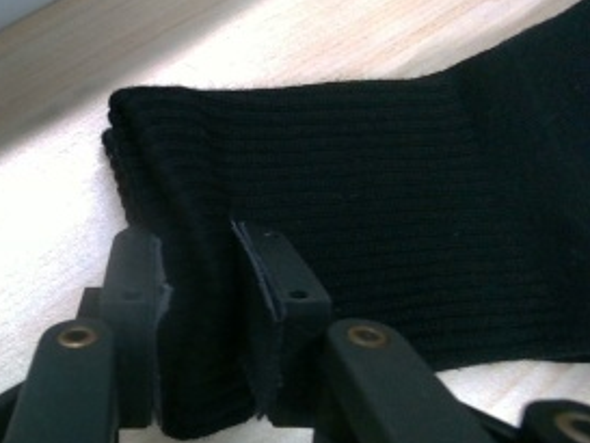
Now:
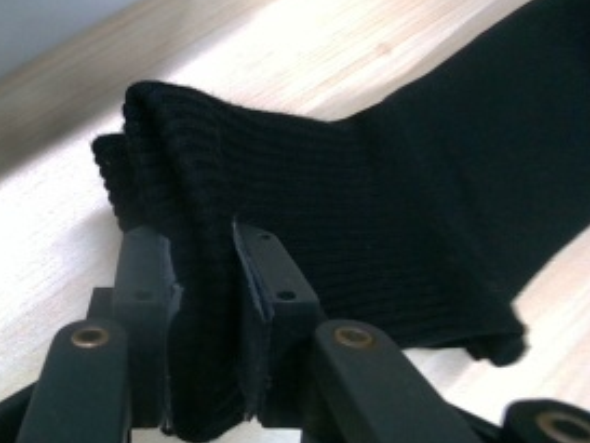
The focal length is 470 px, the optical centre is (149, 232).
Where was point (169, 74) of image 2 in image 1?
[226, 21]
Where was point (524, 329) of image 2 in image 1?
out of view
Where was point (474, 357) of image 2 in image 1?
out of view
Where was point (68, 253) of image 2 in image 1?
[105, 232]
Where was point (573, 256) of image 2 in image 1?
out of view
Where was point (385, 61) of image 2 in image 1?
[494, 6]
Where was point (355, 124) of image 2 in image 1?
[459, 80]
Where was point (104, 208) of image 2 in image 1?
hidden
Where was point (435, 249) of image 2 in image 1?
[567, 236]
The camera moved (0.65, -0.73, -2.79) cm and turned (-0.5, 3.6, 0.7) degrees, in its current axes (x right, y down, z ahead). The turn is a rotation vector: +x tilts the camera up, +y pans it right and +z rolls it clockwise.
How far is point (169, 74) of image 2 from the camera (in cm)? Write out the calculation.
In image 1: (226, 21)
Lens distortion: small
Without the rotation = (226, 21) rotated by (0.5, -3.6, -0.7) degrees = (194, 17)
Disparity in y = 17 − 74 = -57 px
Pixels from centre = 17 − 232 = -215 px
Depth = (focal length × move down − pixels from centre × move ahead) / disparity = (470 × (-0.73) − (-215) × (-2.79)) / (-57) = (-343.1 − 599.85) / (-57) = -942.95 / (-57) = 16.5 cm
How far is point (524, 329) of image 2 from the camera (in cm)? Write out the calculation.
In image 1: out of view, so can't triangulate
Depth by eye ≈ 16.0 cm
